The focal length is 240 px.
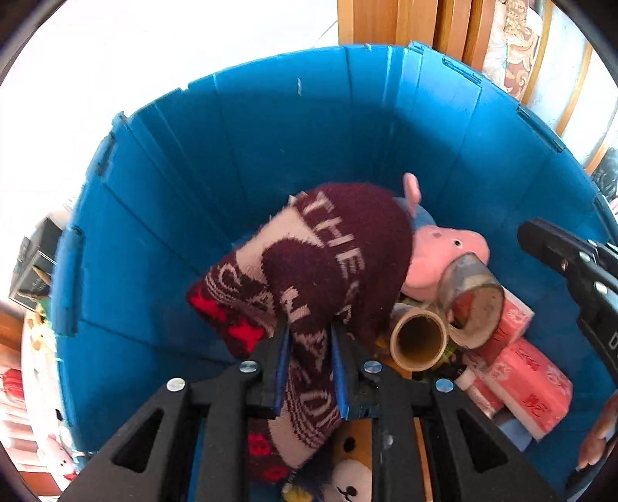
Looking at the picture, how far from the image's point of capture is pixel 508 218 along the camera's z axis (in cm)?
22.8

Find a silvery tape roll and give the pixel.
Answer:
(475,294)

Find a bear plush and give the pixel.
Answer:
(348, 487)

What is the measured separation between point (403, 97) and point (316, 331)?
0.30 metres

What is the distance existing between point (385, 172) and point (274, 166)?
162mm

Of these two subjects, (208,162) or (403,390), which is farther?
(208,162)

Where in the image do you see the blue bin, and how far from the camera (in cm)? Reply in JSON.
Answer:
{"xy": [270, 135], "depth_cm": 24.6}

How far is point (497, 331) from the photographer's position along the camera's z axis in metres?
0.18

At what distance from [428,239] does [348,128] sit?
161 millimetres

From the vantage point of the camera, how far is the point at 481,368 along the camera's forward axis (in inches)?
7.68

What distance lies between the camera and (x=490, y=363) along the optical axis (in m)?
0.19

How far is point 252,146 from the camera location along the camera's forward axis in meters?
0.25

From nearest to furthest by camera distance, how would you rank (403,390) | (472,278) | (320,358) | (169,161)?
(403,390) < (320,358) < (472,278) < (169,161)

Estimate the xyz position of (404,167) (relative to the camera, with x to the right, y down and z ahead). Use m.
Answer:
(0.143, -0.137, 0.312)

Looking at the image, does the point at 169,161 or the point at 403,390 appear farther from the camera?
the point at 169,161

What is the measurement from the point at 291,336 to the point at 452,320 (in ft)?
0.71

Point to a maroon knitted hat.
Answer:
(348,239)

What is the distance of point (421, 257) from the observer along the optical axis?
0.730 ft

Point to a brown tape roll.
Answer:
(419, 342)

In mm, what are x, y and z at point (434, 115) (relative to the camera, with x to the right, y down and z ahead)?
(164, -187, 233)

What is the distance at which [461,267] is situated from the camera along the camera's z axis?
0.19m

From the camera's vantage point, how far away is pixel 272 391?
66 mm
